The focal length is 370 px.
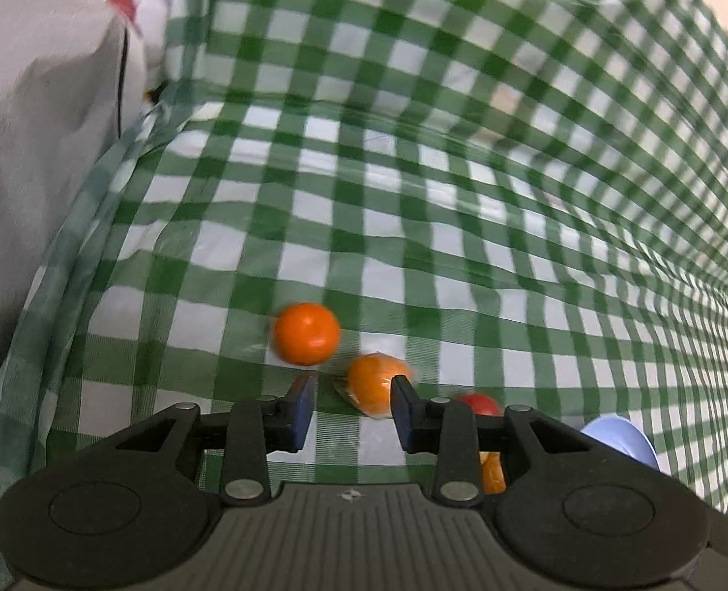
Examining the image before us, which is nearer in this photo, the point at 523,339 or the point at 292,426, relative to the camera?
the point at 292,426

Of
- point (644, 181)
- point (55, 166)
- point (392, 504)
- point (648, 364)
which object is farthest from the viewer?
point (644, 181)

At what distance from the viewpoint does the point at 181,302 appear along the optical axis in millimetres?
207

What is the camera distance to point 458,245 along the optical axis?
322mm

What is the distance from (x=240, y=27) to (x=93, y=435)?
0.35m

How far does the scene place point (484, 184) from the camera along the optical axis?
0.38m

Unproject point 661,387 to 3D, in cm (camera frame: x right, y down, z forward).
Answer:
(38.7, 11.9, 34.7)

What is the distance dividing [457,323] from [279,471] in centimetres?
17.1

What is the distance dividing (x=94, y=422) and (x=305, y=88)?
13.53 inches

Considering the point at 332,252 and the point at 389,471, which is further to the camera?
the point at 332,252

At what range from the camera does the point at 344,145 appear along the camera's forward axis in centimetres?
34.0

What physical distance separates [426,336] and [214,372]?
15.0cm

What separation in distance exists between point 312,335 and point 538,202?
0.34 meters

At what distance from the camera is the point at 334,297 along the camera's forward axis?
25.2 cm

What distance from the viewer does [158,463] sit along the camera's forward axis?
6.1 cm

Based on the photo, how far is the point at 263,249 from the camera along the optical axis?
0.814 feet

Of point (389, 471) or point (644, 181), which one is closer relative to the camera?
point (389, 471)

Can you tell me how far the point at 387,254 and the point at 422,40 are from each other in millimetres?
226

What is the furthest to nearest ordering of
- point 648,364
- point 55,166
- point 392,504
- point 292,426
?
point 648,364 → point 55,166 → point 292,426 → point 392,504

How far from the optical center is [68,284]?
175 millimetres

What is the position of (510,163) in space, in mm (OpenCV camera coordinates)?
(186, -166, 416)

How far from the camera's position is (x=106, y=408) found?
0.16 meters

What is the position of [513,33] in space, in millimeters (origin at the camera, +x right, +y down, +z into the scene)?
(157, -271, 285)
